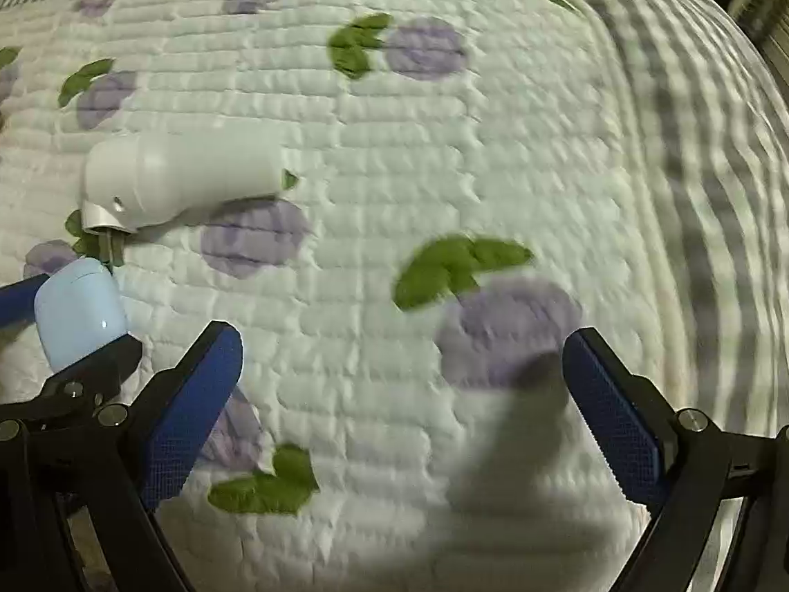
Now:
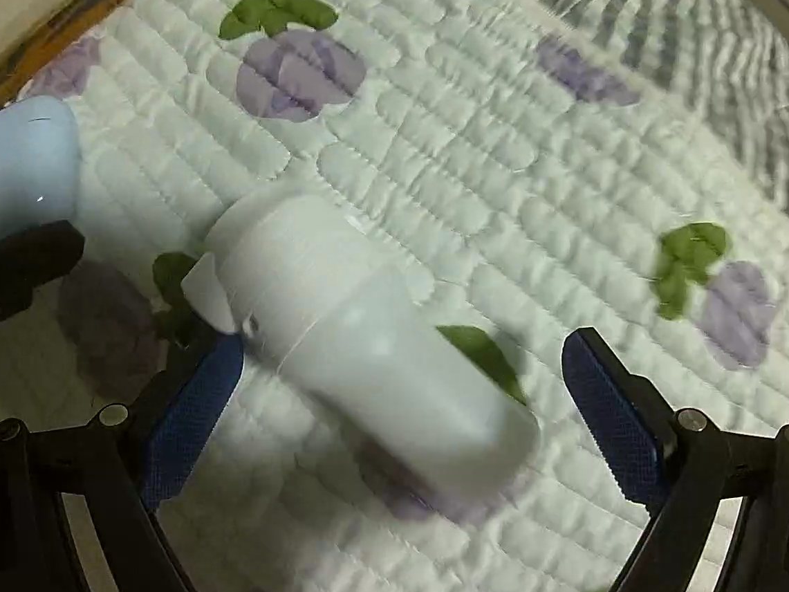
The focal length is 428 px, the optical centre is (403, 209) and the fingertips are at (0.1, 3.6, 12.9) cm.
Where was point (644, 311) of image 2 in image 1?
[341, 84]
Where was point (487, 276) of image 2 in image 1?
[230, 122]
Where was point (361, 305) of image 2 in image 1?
[145, 147]
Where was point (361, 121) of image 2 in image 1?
[142, 96]
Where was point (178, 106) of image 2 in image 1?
[54, 153]
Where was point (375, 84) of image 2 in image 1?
[144, 77]
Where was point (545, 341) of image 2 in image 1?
[279, 133]
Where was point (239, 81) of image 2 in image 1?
[78, 120]
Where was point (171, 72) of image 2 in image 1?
[43, 141]
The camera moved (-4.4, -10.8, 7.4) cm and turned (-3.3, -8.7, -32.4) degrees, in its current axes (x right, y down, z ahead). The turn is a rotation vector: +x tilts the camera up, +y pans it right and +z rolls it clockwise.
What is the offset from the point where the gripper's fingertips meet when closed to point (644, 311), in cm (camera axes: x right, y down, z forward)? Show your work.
In image 1: (341, 84)
Lens distortion: too large to triangulate
Depth by eye ≈ 12.8 cm
Right of the camera ≈ 8.3 cm
Down from the camera ≈ 3.5 cm
Offset = (right, down, depth) - fingertips = (8.3, 3.5, 12.8) - (0.1, 3.6, 12.9) = (8.2, -0.1, -0.1) cm
If I closed now, would that point be between the fingertips? no
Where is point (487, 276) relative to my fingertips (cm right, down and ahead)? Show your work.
In image 1: (230, 122)
Lens distortion: too large to triangulate
Depth by eye ≈ 13.2 cm
Right of the camera = (x - centre x) · depth / focal length = (487 - 403) · 13.2 / 428 = 2.6 cm
Down from the camera = (y - centre y) · depth / focal length = (276 - 209) · 13.2 / 428 = 2.1 cm
Offset = (right, down, depth) - fingertips = (2.6, 2.1, 13.2) - (0.1, 3.6, 12.9) = (2.5, -1.5, 0.3) cm
If I closed now, would that point be between the fingertips? maybe
